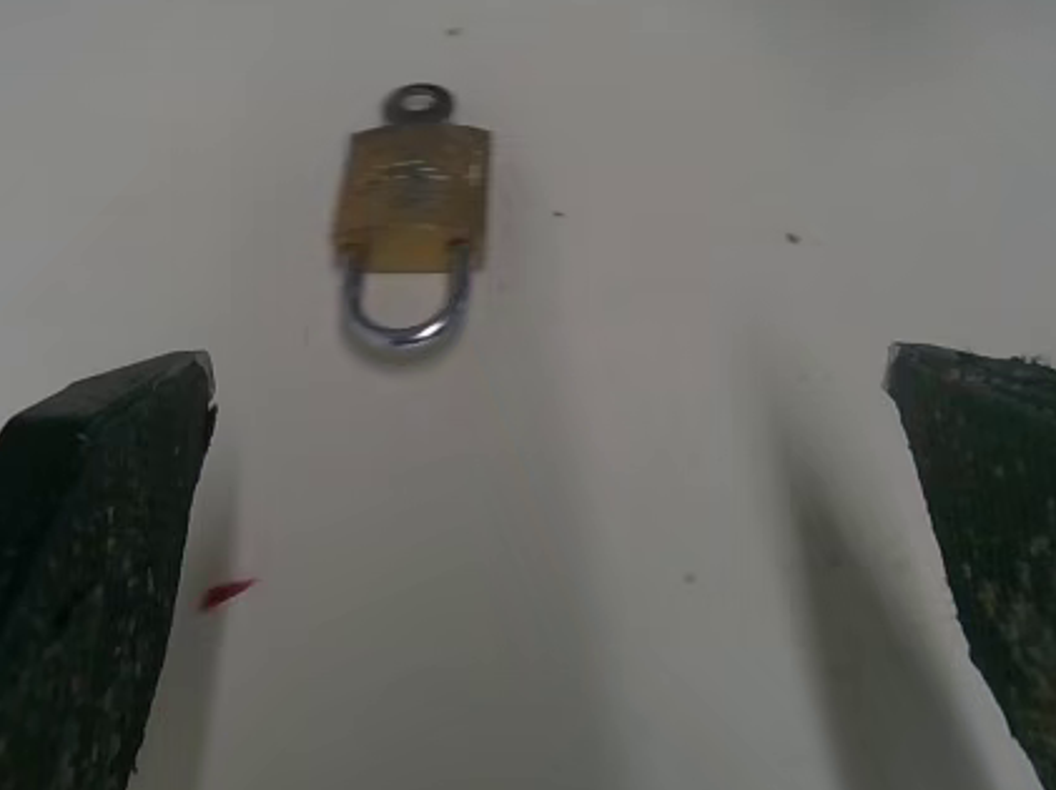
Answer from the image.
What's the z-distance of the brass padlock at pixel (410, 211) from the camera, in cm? Roughly 14.9cm from the viewpoint.
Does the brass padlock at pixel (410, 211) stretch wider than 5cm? no
